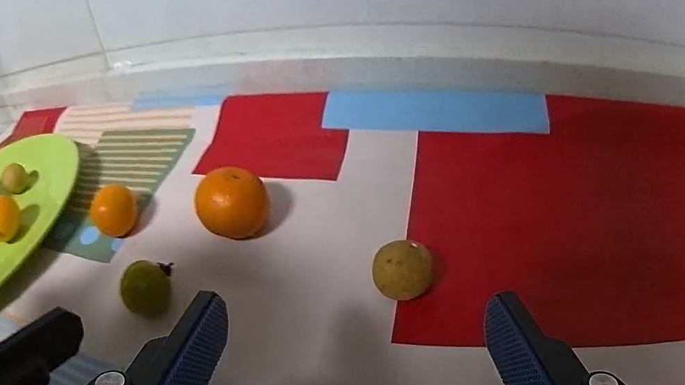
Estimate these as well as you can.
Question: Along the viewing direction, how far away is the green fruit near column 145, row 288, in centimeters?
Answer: 18.5 centimeters.

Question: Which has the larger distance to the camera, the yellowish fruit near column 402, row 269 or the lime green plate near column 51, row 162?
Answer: The lime green plate.

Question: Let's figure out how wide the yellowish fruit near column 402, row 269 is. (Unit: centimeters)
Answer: 2.8 centimeters.

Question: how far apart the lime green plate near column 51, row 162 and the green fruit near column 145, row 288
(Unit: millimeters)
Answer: 207 millimeters.

